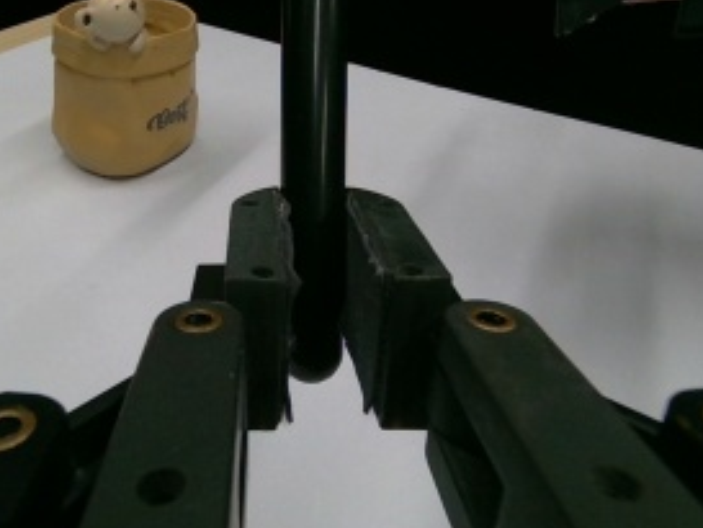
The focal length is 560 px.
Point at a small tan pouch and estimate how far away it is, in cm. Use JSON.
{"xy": [124, 101], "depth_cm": 28.7}
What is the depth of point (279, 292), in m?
0.076
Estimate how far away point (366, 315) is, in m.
0.084
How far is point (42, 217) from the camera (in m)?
0.287
